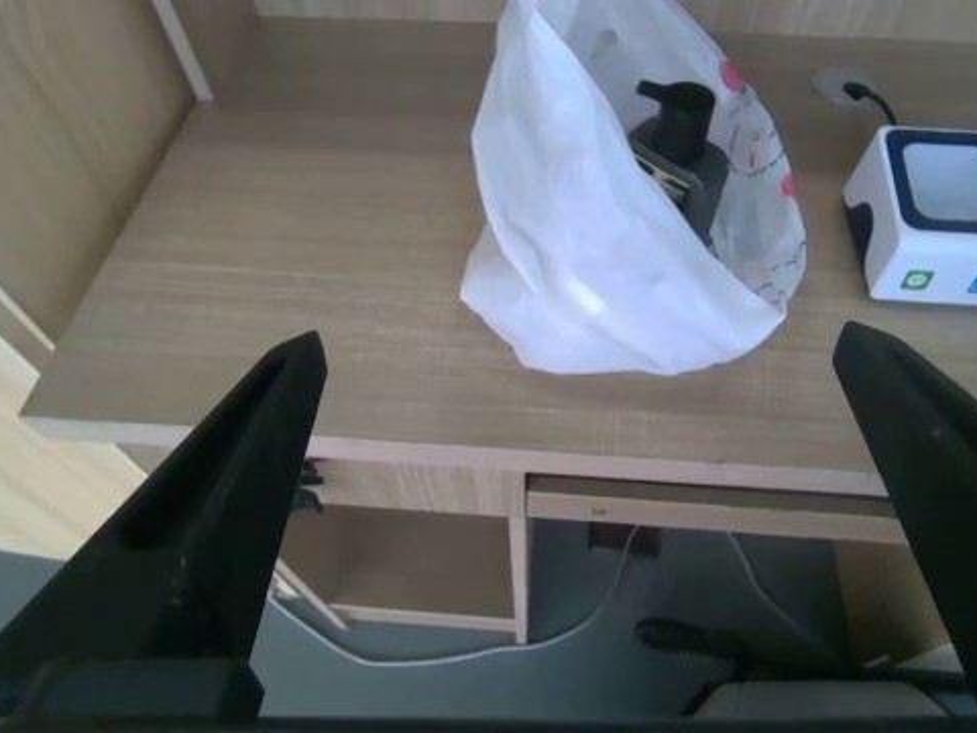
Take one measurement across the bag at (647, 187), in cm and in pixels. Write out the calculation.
Actual size ≈ 21.5 cm
Edge pixels: (479, 187), (792, 187)
Size in the image = 792 - 479 = 313 px
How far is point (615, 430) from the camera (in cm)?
41.0
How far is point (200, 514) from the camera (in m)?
0.087
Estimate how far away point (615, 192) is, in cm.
37.3
